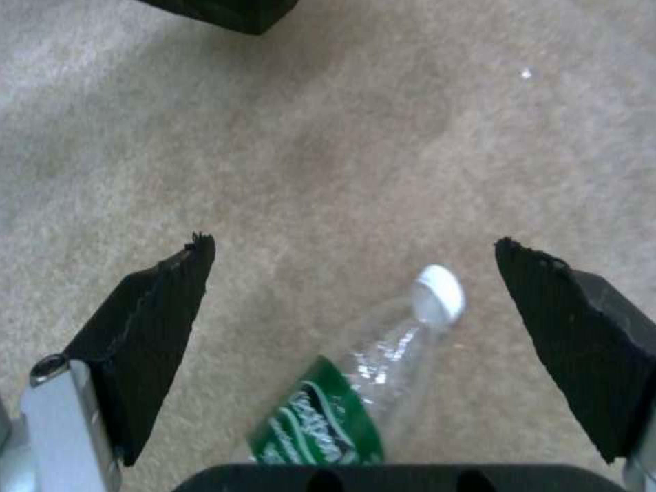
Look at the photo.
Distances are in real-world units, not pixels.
**Question:** Distance between pixel (373, 273) and pixel (288, 76) please
**Answer:** About 18.9 cm

**Question:** Could you check if pixel (107, 155) is closer to the camera than 70 cm? Answer yes or no.
**Answer:** Yes

**Question:** Give the depth of pixel (203, 203) relative to the camera.
**Answer:** About 28.3 cm

**Question:** Pixel (107, 129) — depth?
**Answer:** About 31.8 cm

